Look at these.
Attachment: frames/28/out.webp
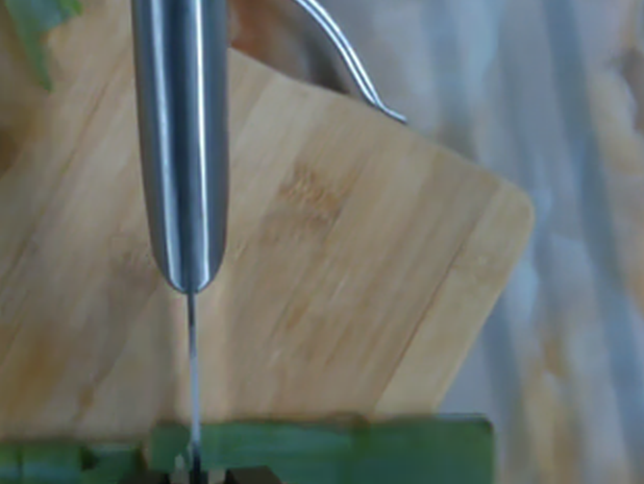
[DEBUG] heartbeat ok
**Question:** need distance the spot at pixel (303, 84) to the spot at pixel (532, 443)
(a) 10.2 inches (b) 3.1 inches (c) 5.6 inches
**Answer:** c

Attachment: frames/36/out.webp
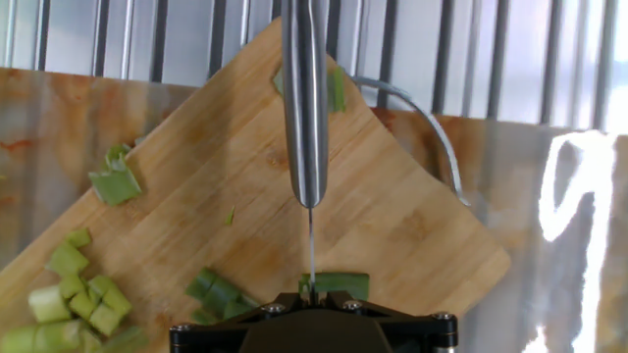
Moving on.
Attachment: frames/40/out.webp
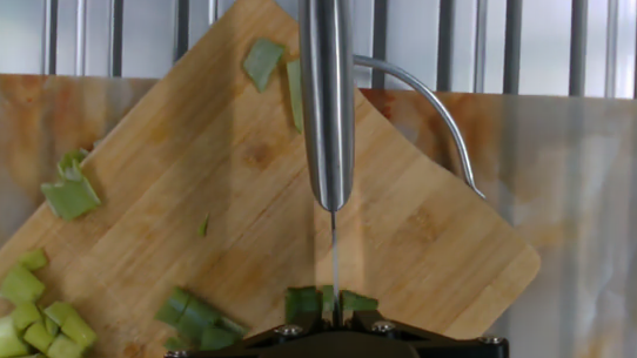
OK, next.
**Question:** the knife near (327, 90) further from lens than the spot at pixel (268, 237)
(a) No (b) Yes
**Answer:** a

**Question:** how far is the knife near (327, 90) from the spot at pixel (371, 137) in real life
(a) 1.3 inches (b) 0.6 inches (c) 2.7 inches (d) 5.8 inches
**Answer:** d

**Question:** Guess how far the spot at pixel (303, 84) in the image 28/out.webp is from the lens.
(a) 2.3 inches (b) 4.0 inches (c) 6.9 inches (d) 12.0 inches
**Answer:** d

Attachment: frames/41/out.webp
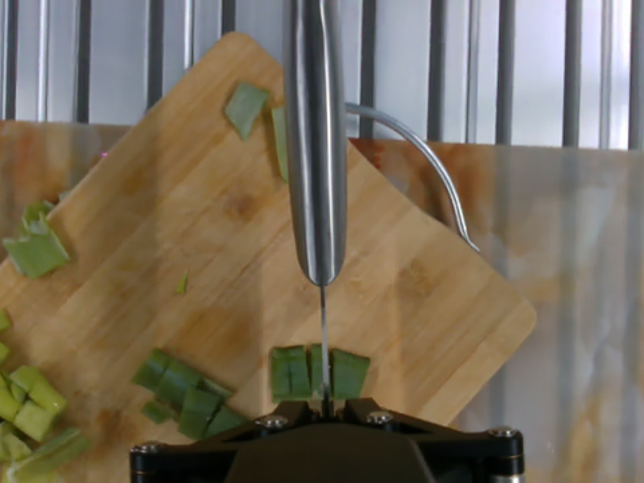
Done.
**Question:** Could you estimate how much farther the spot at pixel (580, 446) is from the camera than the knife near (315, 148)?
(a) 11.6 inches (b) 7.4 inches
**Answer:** b

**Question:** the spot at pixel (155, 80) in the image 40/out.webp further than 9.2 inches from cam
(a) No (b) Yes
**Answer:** b

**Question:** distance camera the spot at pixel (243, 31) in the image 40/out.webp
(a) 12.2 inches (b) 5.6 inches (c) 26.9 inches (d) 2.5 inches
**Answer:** a

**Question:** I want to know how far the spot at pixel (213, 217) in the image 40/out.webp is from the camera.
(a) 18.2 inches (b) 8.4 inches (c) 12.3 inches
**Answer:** c

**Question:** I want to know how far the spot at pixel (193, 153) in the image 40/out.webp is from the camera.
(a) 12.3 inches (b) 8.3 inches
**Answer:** a

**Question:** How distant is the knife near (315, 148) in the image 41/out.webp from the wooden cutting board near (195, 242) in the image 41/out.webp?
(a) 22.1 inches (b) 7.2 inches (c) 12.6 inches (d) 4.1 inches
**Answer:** b

